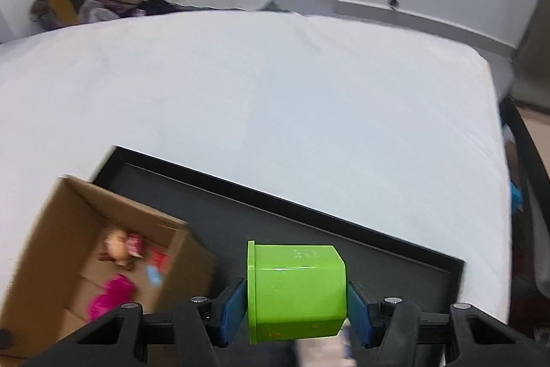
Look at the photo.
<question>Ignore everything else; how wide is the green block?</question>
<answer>4.0 centimetres</answer>
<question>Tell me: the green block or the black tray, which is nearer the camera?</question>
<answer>The green block</answer>
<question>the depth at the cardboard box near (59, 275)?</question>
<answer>26.1 centimetres</answer>
